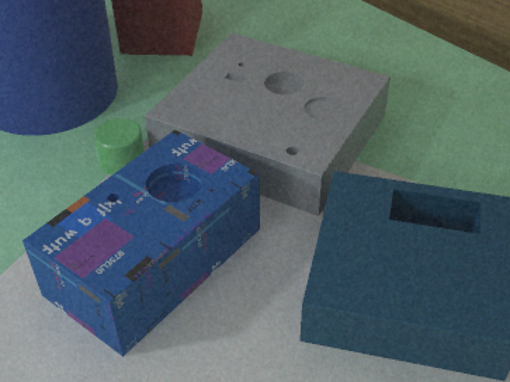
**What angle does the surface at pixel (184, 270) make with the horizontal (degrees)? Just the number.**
90

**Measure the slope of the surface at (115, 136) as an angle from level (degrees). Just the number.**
0

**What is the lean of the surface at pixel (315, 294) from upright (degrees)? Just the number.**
90

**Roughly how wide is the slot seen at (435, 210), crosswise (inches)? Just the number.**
1.1

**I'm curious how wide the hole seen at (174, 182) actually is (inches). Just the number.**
1.4

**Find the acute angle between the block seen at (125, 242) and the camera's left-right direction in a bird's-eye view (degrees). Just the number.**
52

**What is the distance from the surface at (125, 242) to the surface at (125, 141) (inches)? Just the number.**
4.8

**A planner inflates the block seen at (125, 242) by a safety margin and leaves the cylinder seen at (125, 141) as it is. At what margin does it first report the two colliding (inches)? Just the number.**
1.4

